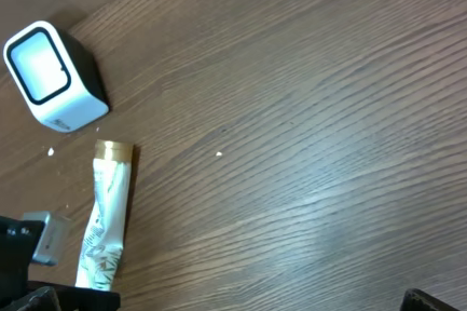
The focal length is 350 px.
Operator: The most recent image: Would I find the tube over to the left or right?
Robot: left
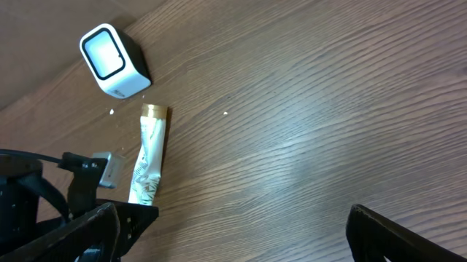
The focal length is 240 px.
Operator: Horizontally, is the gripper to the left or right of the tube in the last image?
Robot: right
